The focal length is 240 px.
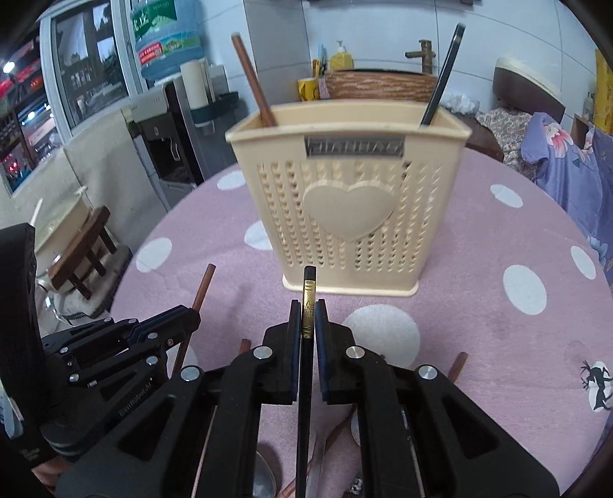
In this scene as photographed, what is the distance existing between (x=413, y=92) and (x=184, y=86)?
70.9 cm

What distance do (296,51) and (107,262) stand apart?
1.059 metres

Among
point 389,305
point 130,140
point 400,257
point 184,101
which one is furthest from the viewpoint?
point 130,140

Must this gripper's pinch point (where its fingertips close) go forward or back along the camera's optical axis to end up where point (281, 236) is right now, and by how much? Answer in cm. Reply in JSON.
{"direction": "forward", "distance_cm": 4.9}

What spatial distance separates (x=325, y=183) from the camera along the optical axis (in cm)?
13.3

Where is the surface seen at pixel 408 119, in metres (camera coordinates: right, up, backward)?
(0.077, 0.098, -0.150)

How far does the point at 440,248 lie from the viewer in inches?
9.38

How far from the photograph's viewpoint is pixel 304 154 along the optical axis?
122 millimetres

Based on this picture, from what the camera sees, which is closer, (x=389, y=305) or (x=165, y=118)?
(x=389, y=305)

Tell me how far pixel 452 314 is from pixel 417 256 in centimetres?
7.5

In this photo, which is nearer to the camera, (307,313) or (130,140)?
(307,313)

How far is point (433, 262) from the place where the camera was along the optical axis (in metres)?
0.226

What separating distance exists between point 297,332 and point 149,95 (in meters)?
0.899

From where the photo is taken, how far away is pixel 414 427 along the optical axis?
0.053 m

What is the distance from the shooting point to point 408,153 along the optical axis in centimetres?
10.9

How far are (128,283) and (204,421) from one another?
30.6cm

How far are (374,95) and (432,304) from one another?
22.88 inches

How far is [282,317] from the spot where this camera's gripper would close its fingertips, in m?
0.087

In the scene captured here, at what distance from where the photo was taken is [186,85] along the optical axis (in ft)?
1.781

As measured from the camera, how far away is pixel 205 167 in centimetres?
80.1

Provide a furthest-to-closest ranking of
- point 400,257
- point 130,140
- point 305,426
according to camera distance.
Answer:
point 130,140 > point 400,257 > point 305,426

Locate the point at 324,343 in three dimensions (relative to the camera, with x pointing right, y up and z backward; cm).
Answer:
(0.7, -3.7, -8.6)

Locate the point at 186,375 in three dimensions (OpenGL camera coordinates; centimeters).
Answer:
(-4.0, -4.3, -6.2)

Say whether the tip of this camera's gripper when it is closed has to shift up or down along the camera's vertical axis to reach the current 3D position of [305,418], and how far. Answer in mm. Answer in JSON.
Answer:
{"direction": "down", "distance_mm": 47}

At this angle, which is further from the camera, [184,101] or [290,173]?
[184,101]

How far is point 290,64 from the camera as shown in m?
0.763

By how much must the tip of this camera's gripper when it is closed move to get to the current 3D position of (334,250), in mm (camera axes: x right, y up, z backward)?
(19, 34, -49)
